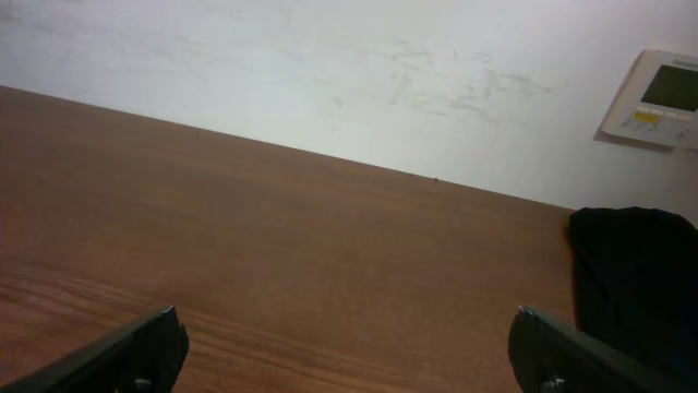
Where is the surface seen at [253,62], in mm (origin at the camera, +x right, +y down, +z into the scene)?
(-150, -216, 574)

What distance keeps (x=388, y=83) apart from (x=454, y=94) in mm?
104

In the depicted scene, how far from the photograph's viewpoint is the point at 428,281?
38.3 cm

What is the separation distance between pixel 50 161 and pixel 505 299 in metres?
0.589

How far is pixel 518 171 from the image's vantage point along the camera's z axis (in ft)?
1.970

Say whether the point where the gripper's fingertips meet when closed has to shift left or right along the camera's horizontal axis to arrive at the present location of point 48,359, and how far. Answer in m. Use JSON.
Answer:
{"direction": "left", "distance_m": 0.205}

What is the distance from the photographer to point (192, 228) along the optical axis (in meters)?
0.391

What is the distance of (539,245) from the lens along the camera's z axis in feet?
1.603

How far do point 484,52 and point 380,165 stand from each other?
0.240 metres

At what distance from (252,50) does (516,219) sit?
1.617ft

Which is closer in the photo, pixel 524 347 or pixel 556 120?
pixel 524 347

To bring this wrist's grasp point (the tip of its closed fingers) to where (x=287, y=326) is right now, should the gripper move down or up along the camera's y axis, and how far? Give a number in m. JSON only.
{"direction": "down", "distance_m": 0.077}

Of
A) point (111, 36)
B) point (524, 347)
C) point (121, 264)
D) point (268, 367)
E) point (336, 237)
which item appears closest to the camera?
point (524, 347)

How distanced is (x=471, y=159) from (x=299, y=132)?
11.82 inches

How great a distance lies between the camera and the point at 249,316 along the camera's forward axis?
0.302 m

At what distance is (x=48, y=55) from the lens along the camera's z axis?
613 mm

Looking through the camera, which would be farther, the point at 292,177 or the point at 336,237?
the point at 292,177

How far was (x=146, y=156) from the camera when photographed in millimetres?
515

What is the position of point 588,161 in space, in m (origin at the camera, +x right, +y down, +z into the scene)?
(0.398, -0.056, 0.575)

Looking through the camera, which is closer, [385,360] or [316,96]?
[385,360]

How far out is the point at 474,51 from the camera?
0.523 meters

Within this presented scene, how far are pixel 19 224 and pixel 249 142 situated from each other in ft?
1.104

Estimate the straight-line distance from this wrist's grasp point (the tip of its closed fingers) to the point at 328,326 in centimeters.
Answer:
22.6

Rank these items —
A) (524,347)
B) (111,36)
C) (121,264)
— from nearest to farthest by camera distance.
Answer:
(524,347) → (121,264) → (111,36)

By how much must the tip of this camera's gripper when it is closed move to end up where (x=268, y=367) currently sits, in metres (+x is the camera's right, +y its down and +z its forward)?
(-0.058, 0.094, 0.170)

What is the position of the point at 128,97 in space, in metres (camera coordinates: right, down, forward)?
(-0.391, -0.175, 0.631)

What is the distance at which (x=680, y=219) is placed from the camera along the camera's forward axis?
0.549 meters
